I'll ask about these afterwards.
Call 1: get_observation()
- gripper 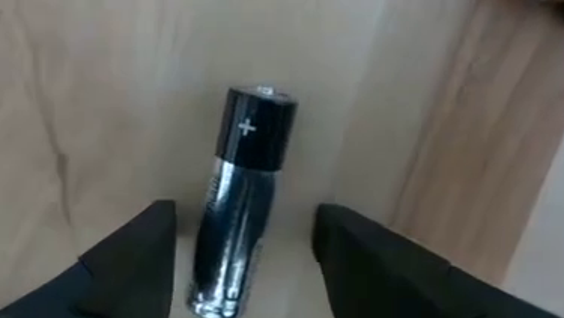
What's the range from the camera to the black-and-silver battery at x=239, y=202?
98 mm
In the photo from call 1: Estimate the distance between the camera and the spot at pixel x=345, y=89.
100 mm
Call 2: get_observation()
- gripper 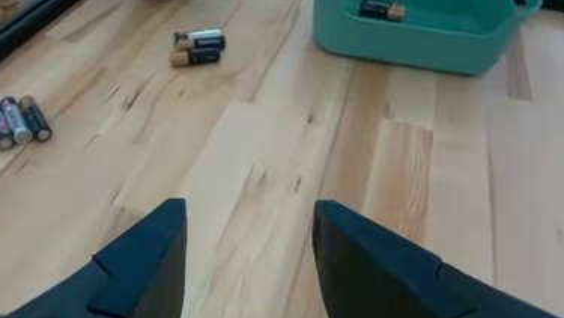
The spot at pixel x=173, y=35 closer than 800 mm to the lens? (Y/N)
Y
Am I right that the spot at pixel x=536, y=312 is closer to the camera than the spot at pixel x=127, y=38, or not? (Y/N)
Y
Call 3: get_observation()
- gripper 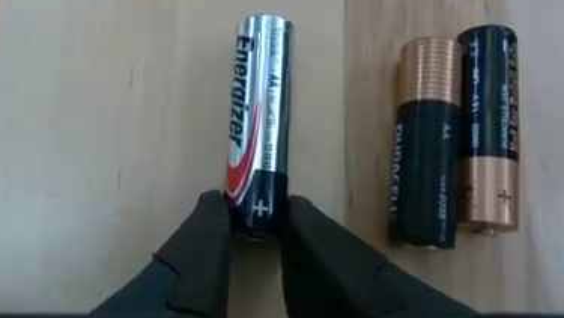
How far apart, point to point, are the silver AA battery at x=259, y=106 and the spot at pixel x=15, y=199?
57 mm
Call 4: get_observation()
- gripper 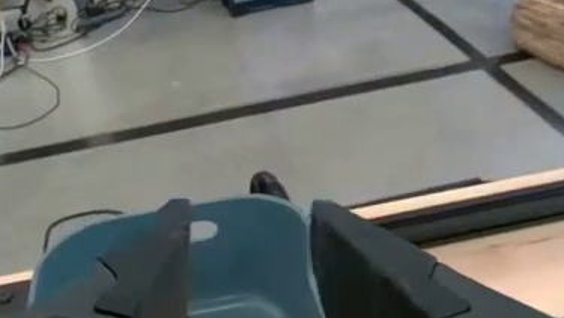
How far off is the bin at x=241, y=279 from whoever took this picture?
302 mm
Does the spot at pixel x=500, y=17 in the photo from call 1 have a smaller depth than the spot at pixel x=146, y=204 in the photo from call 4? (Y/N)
Y
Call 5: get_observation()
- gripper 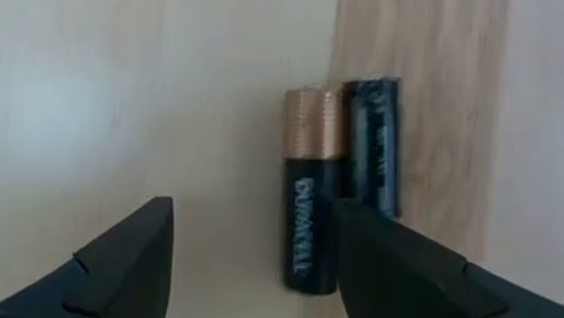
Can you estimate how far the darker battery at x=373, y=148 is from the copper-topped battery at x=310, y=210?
20 mm
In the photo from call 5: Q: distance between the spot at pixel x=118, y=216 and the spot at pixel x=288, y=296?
47 mm
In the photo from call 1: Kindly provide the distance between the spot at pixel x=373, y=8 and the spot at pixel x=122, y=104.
53 mm
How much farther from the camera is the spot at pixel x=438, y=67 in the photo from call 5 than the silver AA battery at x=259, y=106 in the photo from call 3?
25 mm
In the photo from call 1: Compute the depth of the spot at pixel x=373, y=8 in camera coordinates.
96 mm
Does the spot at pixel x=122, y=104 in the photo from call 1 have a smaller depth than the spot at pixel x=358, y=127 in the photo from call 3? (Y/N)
Y
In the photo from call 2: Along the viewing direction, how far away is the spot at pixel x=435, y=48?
486 mm
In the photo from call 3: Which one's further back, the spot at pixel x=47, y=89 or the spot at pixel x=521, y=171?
The spot at pixel x=521, y=171
